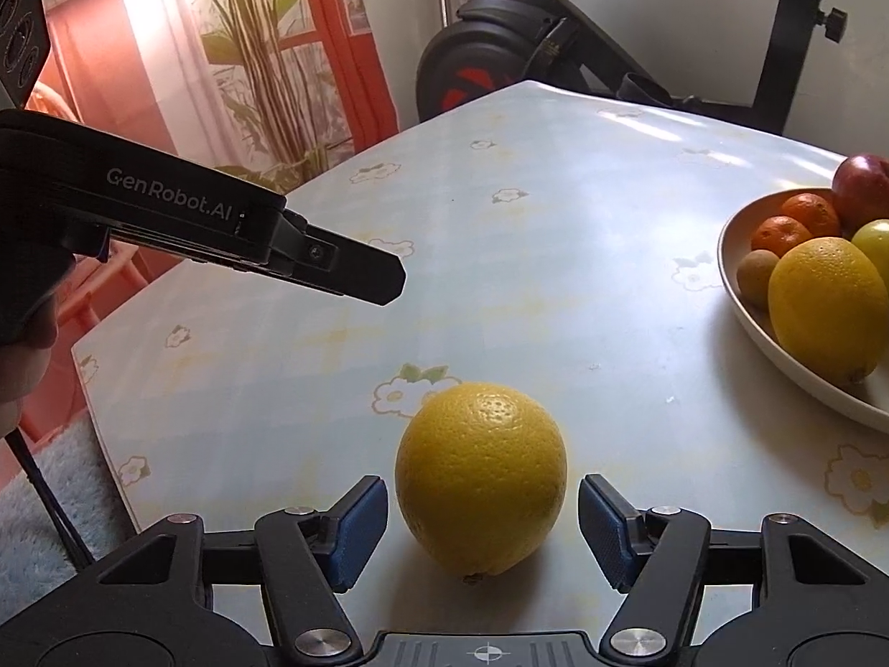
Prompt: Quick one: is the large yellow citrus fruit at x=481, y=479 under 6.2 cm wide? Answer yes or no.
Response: Yes

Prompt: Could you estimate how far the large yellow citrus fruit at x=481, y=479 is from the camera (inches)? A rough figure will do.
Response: 5

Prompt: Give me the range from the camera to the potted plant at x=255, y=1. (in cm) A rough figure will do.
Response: 61

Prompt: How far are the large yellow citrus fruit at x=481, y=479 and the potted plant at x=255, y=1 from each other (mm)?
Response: 807

